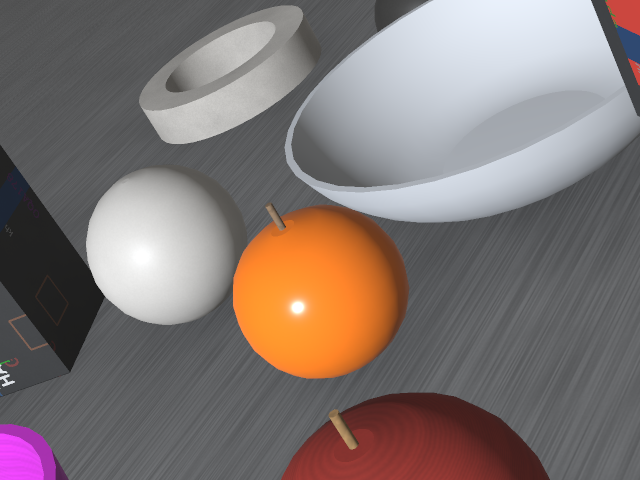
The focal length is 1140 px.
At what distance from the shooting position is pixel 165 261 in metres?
0.444

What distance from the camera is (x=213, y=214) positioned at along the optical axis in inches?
17.86

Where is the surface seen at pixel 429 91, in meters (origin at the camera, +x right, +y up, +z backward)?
(0.050, 0.067, -0.517)

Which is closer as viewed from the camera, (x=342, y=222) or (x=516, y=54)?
(x=342, y=222)

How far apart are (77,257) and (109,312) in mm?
30

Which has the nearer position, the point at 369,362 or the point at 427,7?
the point at 369,362

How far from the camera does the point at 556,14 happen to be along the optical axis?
504mm

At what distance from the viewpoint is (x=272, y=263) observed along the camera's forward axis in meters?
0.374

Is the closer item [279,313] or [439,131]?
[279,313]

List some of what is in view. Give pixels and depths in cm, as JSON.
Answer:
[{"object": "bowl", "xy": [465, 111], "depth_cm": 50.9}]

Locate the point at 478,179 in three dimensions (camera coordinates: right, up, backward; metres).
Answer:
(0.053, 0.020, -0.379)

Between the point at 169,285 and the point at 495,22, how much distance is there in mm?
194

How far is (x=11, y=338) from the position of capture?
0.493 meters

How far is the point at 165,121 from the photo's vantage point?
664mm

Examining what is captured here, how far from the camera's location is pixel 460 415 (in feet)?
0.855

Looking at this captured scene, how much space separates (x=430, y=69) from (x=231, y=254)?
135mm

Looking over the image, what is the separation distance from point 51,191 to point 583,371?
0.450m

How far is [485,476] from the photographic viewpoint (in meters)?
0.247
